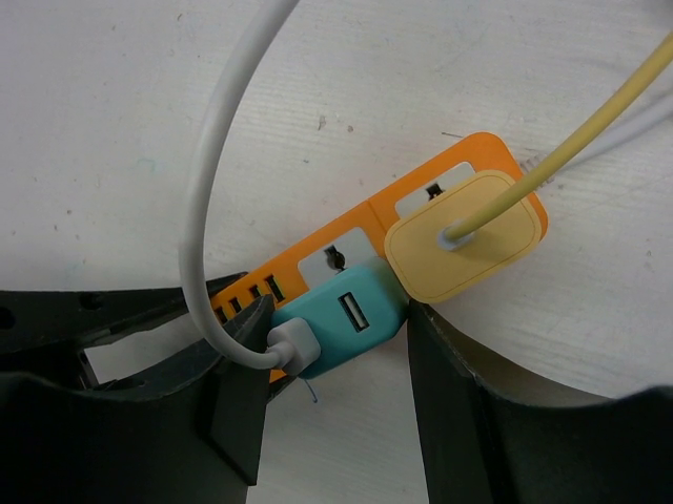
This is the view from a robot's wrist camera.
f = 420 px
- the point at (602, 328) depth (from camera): 0.18 m
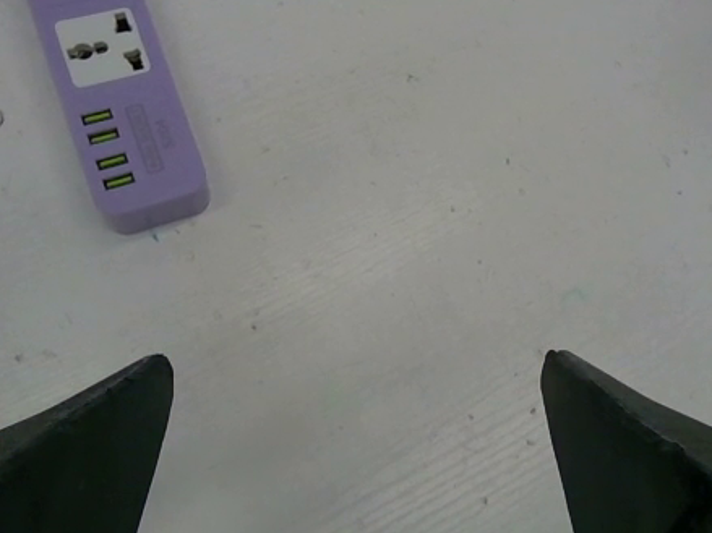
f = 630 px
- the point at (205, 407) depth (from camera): 0.29 m
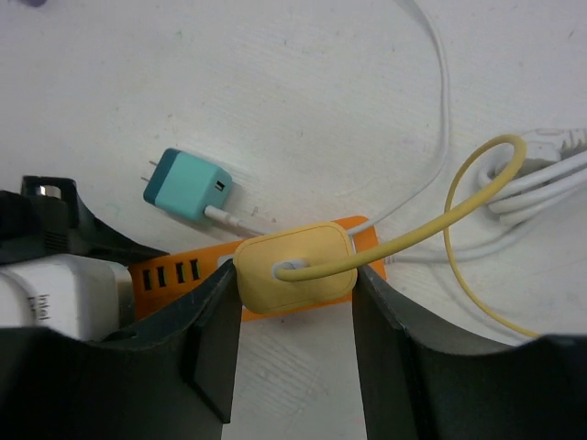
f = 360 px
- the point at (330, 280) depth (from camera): 0.13 m
